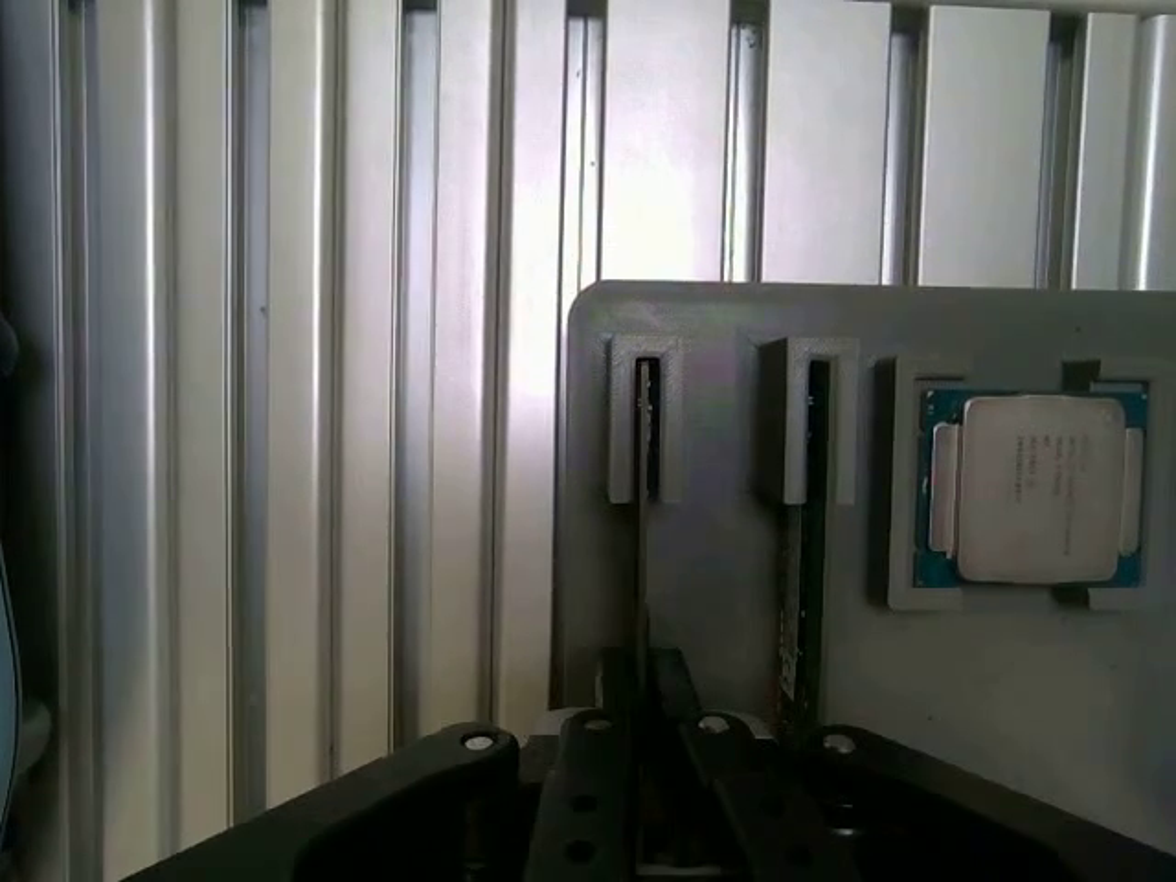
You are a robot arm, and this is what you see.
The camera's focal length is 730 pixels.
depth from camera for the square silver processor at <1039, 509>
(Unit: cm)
16.1 centimeters.

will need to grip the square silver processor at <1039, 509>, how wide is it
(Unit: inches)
1.5 inches.

